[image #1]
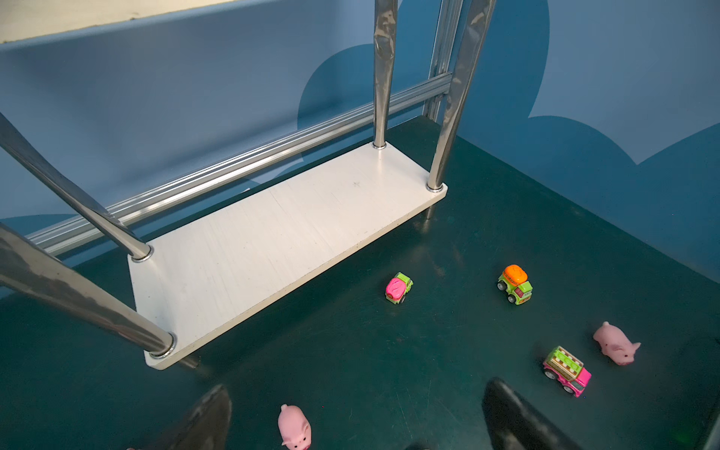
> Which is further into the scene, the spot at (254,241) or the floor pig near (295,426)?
the spot at (254,241)
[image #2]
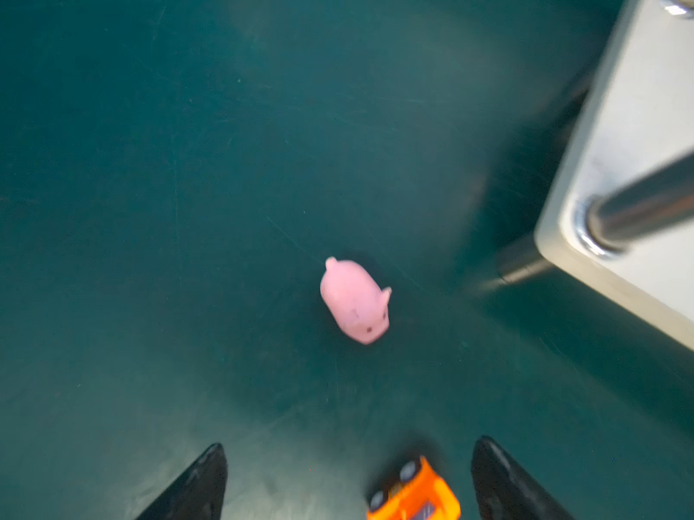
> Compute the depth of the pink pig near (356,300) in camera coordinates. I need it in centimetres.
approximately 15.5 cm
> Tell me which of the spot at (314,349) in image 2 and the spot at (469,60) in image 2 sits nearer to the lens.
the spot at (314,349) in image 2
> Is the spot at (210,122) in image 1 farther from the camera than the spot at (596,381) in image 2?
yes
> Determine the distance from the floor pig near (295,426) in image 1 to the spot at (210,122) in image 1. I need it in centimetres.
approximately 46.9 cm
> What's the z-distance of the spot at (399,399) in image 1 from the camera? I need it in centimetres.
approximately 32.2 cm
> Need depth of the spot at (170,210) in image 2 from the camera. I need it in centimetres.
approximately 18.1 cm
